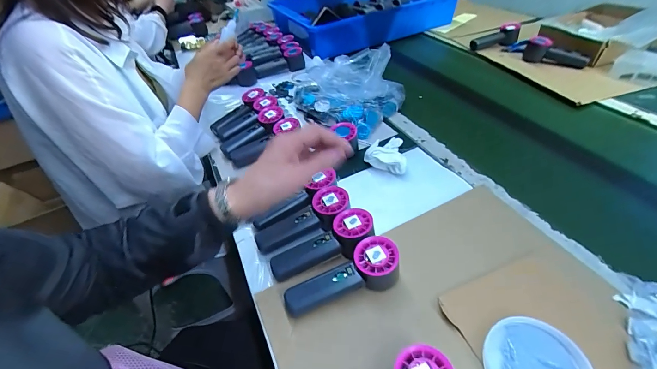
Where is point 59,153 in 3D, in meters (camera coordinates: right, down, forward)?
(-0.481, -0.056, 0.544)

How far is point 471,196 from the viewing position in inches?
20.20

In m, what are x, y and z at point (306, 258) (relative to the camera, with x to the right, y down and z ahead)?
(-0.032, 0.106, 0.436)

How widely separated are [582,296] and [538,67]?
0.781 metres

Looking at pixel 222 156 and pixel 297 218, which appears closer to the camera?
pixel 297 218

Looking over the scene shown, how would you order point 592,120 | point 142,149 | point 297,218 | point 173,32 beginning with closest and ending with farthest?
point 297,218 → point 142,149 → point 592,120 → point 173,32

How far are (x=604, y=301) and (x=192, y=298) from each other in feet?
3.994

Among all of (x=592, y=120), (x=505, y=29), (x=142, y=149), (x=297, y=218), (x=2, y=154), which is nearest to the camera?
(x=297, y=218)

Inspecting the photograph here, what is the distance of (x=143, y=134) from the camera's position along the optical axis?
1.794 ft

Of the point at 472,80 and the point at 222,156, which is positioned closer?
the point at 222,156

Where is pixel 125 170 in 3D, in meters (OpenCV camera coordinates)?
(-0.363, -0.024, 0.544)

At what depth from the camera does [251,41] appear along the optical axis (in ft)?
3.612

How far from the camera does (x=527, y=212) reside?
0.494m

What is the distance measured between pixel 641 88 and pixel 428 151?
0.610 metres

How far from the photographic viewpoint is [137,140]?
0.537 m

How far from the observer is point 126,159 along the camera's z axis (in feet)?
1.733

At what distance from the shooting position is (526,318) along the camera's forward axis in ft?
1.143

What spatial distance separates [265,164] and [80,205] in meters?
0.519

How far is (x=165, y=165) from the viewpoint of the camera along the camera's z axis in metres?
0.550

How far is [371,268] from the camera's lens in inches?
15.19

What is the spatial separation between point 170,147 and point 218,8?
1.166m

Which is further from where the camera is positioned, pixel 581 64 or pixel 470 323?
pixel 581 64

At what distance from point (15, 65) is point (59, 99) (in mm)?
73
